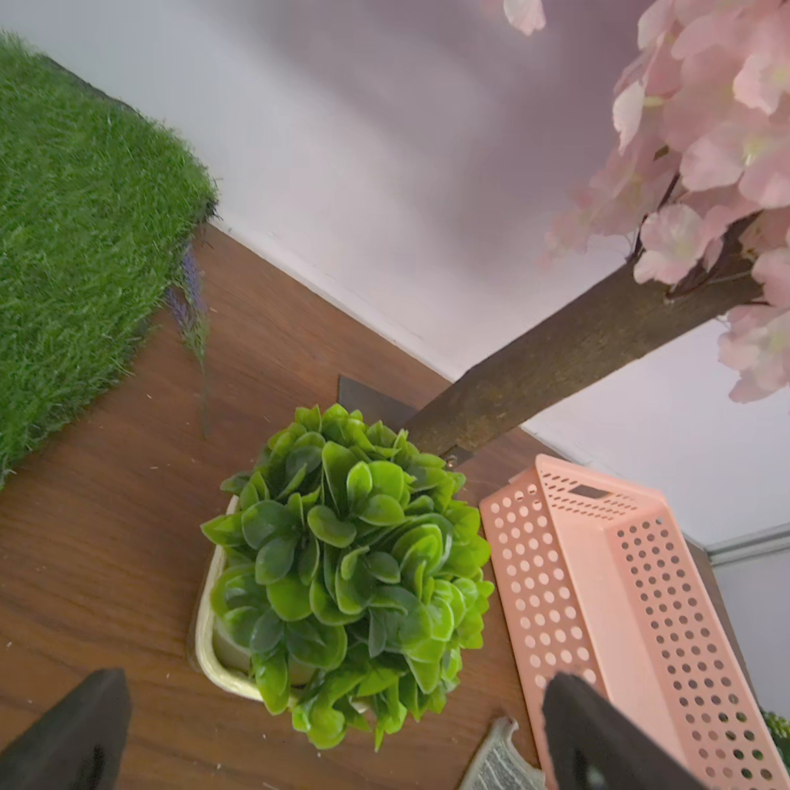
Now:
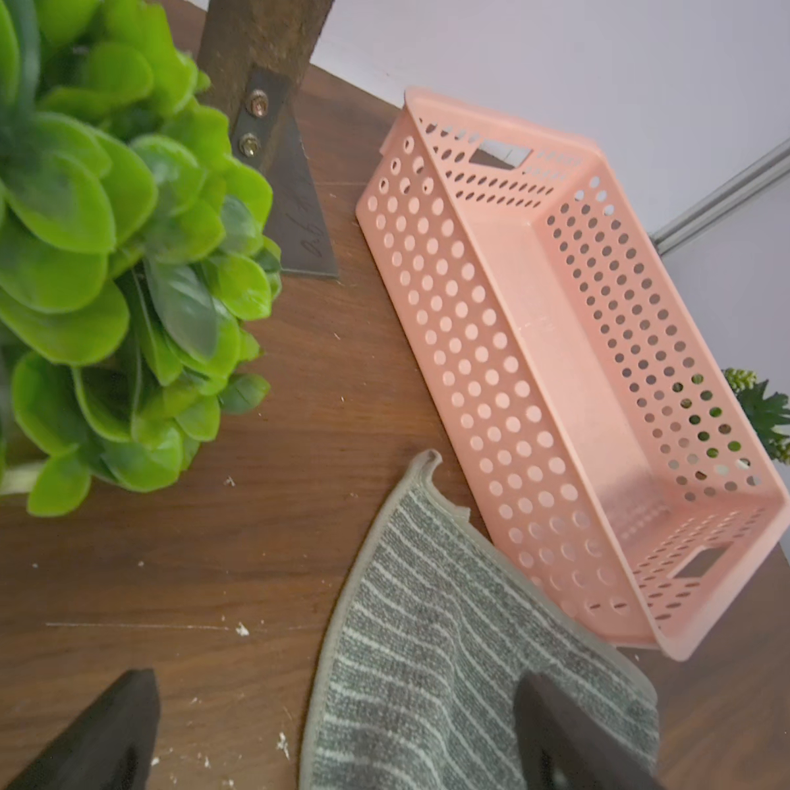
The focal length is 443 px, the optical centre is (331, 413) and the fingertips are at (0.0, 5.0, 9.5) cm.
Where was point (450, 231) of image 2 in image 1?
[549, 541]
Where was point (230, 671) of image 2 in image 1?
out of view
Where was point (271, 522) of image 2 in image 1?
[398, 748]
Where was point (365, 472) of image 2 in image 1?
[464, 723]
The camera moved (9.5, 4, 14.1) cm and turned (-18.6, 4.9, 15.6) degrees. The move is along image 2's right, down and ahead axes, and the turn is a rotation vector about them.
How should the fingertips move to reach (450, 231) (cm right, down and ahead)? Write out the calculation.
Match in image 1: (549, 541)
Lens distortion: small, but non-square pixels can throw off triangulation
Depth by eye: about 27.6 cm
Right of the camera: about 7.4 cm
Down from the camera: about -10.6 cm
From the fingertips = (right, down, depth) - fingertips = (7.4, -10.6, 27.6) - (0.0, 5.0, 9.5) = (7.4, -15.6, 18.1) cm
Between the fingers? no
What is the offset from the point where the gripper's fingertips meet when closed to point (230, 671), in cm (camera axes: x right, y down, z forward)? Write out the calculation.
Match in image 1: out of view, so can't triangulate
Depth by eye: about 20.5 cm
Right of the camera: about -4.6 cm
Down from the camera: about 11.2 cm
From the fingertips = (right, down, depth) - fingertips = (-4.6, 11.2, 20.5) - (0.0, 5.0, 9.5) = (-4.6, 6.2, 11.0) cm
Between the fingers? no
